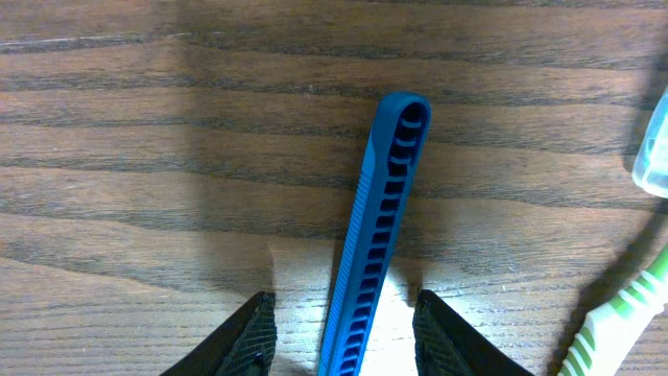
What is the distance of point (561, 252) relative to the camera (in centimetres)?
9.5

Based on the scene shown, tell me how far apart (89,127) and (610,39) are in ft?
0.430

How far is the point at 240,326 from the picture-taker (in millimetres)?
72

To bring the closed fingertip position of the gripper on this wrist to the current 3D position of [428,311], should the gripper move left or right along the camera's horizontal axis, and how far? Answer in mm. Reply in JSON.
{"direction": "right", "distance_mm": 23}

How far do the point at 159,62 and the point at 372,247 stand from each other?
0.070 metres

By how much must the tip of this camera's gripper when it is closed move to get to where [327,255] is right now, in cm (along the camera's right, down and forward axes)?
(-0.2, -1.5, 0.1)

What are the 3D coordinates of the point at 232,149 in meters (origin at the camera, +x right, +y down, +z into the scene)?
(-0.027, -0.010, 0.089)

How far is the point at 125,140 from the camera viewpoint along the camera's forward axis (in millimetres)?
88

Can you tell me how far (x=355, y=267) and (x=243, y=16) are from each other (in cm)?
6.7

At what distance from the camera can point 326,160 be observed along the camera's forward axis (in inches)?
3.50

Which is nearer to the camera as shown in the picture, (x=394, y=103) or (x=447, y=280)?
(x=394, y=103)

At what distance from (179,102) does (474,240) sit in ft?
0.285

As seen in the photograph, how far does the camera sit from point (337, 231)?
0.094m

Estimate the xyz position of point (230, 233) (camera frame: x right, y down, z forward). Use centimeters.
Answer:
(-3.0, 1.3, 9.5)

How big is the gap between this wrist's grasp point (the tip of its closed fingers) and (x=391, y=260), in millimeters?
21

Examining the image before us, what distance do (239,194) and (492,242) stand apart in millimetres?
71

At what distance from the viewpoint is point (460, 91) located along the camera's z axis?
8.4 centimetres

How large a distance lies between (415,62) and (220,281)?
81mm

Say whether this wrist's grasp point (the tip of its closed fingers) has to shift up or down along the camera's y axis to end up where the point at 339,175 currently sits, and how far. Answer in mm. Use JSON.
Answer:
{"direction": "up", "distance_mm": 37}

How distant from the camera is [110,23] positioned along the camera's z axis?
0.264 feet

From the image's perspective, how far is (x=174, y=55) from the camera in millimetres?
82

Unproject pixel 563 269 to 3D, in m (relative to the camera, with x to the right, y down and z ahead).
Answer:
(0.065, 0.023, 0.096)

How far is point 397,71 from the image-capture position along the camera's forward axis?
8.3 centimetres
